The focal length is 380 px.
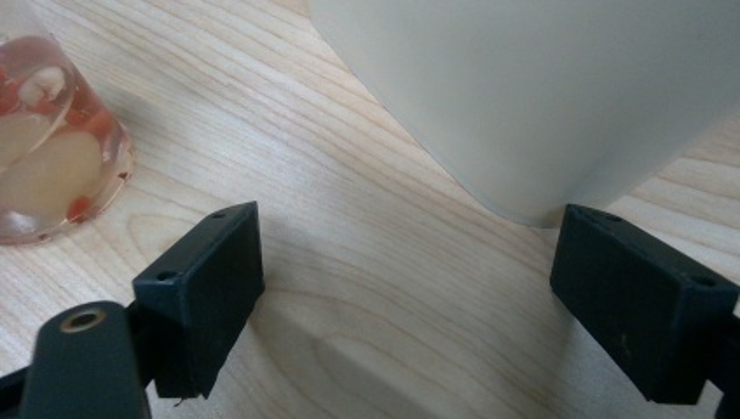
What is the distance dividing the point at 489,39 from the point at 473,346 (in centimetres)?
7.0

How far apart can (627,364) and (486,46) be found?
67 millimetres

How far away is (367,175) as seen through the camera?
0.117m

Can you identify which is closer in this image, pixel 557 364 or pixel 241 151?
pixel 557 364

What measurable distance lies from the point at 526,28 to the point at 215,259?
2.73 inches

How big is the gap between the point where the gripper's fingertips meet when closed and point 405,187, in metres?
0.013

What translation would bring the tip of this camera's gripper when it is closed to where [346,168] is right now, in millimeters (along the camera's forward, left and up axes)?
(6, 16, 19)

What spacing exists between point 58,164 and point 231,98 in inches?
2.17

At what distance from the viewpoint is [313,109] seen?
129mm

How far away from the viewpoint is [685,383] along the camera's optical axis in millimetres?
61

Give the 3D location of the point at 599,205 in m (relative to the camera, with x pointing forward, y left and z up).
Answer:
(0.093, -0.057, 0.001)

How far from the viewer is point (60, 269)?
0.337 ft

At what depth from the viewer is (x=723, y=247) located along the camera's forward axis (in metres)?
0.106

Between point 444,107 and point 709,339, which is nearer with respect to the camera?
point 709,339

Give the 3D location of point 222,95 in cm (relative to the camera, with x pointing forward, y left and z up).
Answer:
(13.3, 5.2, 4.0)

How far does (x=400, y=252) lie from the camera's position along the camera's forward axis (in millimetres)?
105

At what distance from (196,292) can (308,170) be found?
0.062 m

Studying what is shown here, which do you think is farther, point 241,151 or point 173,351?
point 241,151

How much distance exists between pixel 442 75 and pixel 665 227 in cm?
7.9

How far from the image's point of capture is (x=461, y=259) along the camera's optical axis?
0.341ft

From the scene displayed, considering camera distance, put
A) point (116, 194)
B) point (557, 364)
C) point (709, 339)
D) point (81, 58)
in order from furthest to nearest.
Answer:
point (81, 58)
point (116, 194)
point (557, 364)
point (709, 339)

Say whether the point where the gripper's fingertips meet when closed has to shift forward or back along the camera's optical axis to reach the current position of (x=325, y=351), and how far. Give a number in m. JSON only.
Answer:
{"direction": "back", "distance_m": 0.019}

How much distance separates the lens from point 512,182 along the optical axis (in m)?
0.098

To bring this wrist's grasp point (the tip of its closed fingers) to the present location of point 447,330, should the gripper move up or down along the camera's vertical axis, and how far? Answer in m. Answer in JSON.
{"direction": "down", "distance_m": 0.024}

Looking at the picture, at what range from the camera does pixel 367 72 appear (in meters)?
0.129

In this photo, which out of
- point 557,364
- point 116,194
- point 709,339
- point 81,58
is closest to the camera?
point 709,339

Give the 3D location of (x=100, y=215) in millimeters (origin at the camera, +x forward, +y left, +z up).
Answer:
(110, 79, -2)
